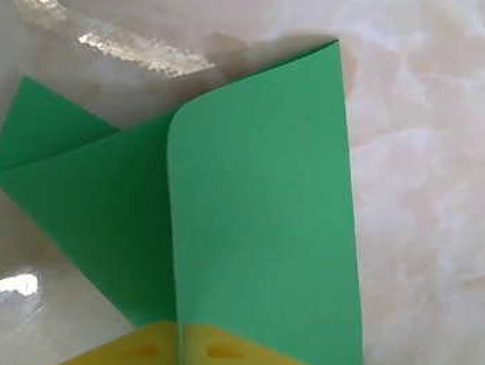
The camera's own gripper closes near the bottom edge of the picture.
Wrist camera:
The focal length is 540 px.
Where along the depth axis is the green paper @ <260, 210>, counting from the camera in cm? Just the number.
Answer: 12.0
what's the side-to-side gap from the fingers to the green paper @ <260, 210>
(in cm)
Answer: 1.7 right
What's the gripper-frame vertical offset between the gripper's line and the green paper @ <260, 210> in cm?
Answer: 0.8 up
